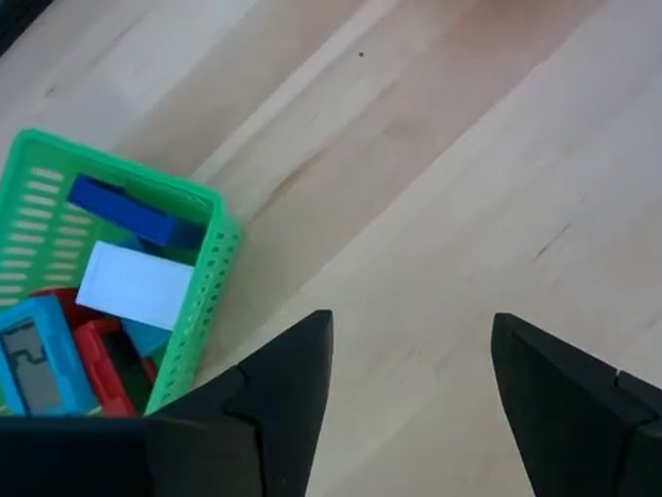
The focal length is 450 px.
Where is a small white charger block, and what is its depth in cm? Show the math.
Location: (134, 285)
Edge pixels: (125, 317), (143, 253)
Span in the image = √((143 - 125)² + (317 - 253)²) = 66 px
Physical span ≈ 3.4 cm
Depth = focal length × physical span / span in the image = 450 × 3.4 / 66 = 23.2 cm
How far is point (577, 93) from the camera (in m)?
0.237
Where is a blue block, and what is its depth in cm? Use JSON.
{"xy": [99, 198], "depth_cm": 23.0}
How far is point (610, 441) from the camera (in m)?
0.062
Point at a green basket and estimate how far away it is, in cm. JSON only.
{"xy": [42, 234], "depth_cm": 23.6}
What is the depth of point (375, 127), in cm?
25.0
